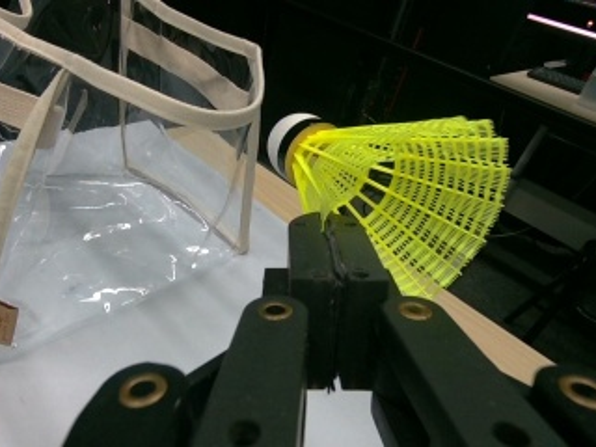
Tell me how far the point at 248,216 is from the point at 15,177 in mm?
205

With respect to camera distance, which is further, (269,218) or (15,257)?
(269,218)

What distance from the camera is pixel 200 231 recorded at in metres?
0.427

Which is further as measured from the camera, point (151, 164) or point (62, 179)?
point (151, 164)

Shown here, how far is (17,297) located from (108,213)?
0.125m

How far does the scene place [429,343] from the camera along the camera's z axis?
6.3 cm

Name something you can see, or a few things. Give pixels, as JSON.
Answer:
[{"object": "shuttlecock", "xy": [416, 203]}]

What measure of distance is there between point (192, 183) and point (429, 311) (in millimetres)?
454

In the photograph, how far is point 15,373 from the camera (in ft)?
0.872

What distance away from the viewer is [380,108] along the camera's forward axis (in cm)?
189.5

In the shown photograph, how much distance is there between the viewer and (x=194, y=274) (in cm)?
37.6

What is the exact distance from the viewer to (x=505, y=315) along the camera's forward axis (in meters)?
1.397

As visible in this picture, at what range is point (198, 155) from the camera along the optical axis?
1.824ft

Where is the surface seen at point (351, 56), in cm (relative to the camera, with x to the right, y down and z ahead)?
(21.3, -67.3, 163.4)

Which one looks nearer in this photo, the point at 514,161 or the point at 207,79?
the point at 207,79

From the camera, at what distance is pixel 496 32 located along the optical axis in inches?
51.74

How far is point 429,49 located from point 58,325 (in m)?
1.683

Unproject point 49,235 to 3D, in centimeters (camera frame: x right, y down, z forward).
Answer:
(-23.3, 1.1, 37.2)
